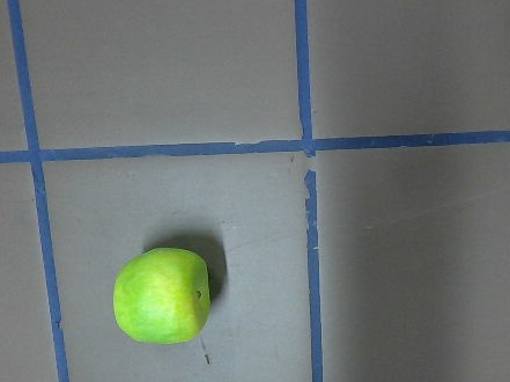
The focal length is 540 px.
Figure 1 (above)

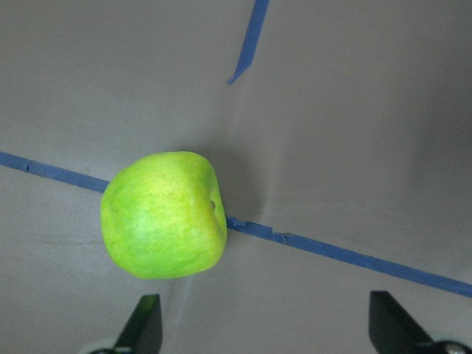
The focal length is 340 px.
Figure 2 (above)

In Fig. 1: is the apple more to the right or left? left
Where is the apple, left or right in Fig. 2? left
